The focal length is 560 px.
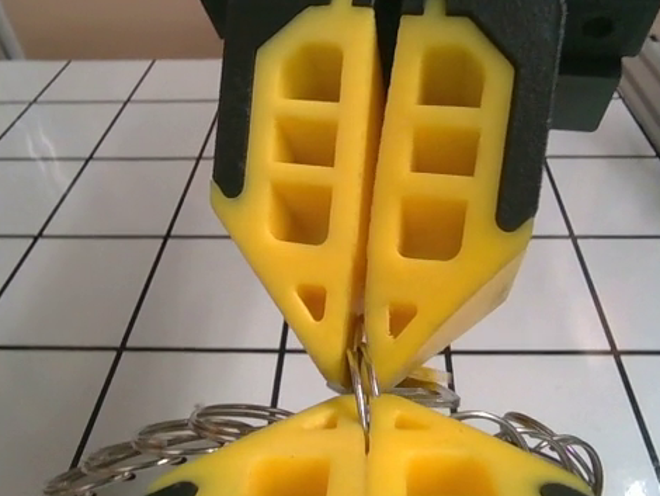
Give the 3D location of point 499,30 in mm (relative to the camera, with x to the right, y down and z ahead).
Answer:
(27, -34, 85)

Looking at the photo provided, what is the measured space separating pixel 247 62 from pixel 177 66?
58.1 cm

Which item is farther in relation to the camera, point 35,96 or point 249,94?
point 35,96

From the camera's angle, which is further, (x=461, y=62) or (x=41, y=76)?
(x=41, y=76)

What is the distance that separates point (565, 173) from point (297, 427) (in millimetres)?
429

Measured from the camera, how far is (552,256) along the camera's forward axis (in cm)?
38.4

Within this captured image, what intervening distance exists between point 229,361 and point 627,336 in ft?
0.80

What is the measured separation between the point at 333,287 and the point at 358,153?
0.072ft

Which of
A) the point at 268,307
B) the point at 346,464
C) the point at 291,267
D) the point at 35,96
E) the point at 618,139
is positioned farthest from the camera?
the point at 35,96

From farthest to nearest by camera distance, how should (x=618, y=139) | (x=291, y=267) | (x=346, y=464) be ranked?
(x=618, y=139) → (x=291, y=267) → (x=346, y=464)

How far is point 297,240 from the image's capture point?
102 millimetres

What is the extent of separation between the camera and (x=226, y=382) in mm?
330

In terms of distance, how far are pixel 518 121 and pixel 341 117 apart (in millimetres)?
28

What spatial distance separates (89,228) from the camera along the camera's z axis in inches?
17.14

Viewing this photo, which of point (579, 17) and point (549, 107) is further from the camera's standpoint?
point (579, 17)

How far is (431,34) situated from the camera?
0.09 meters

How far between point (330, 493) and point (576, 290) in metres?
0.34

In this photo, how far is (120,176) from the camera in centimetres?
48.1

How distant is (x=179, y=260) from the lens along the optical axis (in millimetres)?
404

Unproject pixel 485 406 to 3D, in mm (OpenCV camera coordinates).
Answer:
(86, 88, 307)

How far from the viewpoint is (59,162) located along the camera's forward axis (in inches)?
19.77

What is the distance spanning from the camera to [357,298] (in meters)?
0.09

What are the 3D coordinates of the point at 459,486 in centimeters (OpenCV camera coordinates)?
(1.7, 3.2, 7.4)
